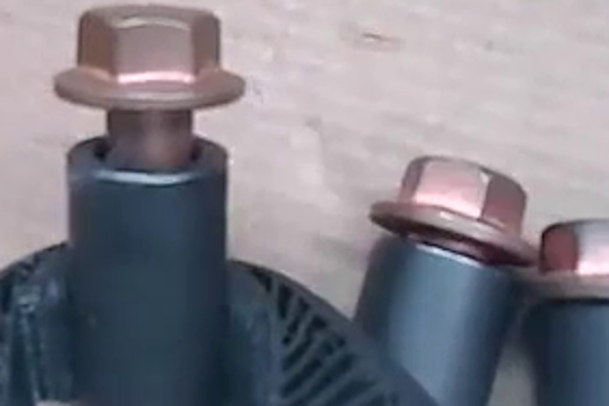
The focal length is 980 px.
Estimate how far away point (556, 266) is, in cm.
12.6
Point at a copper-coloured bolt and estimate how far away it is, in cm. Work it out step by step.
Pixel: (463, 206)
Endpoints: (448, 247), (474, 165)
Apparent size = sqrt((474 - 448)^2 + (247 - 165)^2) = 86 px
True size ≈ 1.2 cm
Distance = focal length * true size / apparent size = 980 * 1.2 / 86 = 13.7 cm
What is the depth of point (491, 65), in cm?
15.0
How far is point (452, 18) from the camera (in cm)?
15.4
